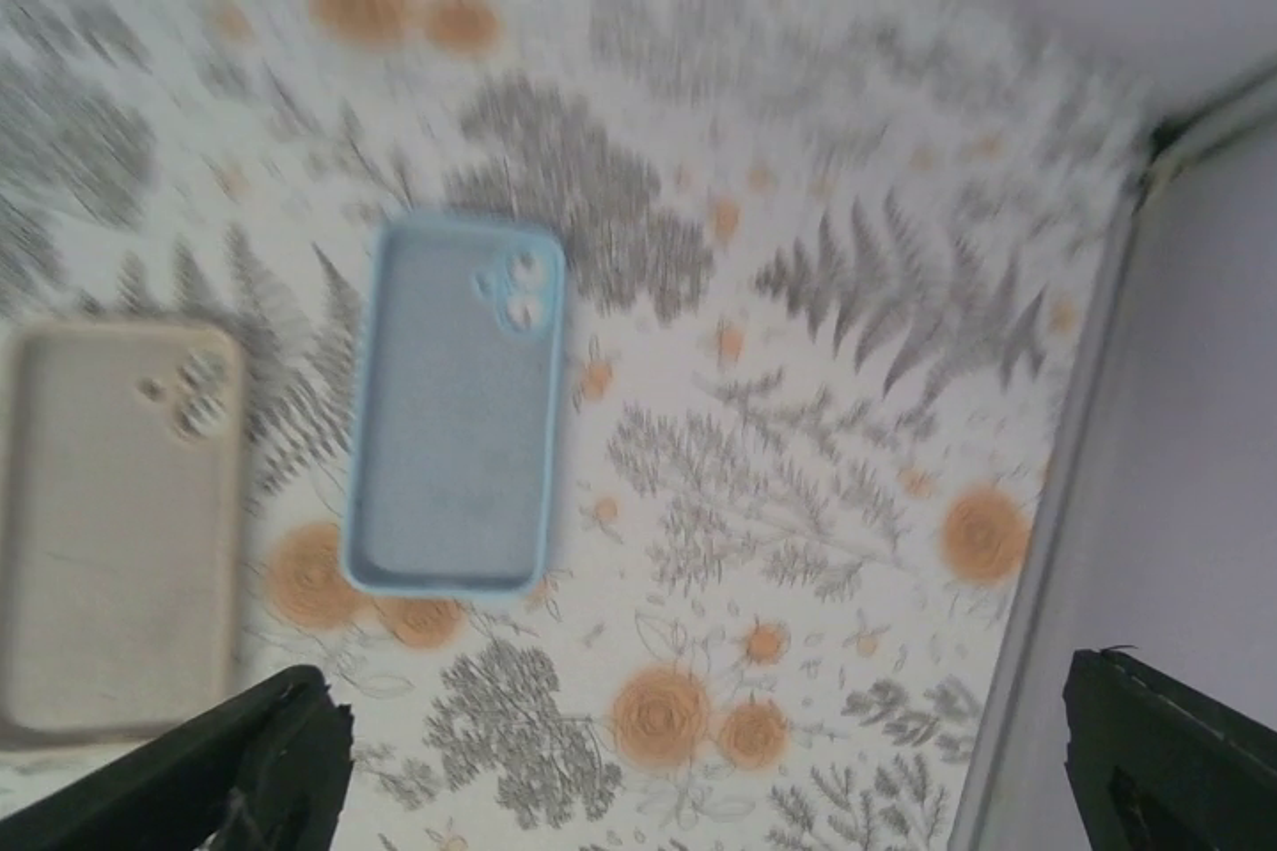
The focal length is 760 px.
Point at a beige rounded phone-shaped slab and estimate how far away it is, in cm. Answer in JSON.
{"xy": [109, 621], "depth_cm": 27.2}
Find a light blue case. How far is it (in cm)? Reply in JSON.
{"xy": [454, 447], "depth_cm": 30.9}
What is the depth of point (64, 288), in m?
0.281
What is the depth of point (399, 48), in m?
0.322
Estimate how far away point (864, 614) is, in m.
0.345
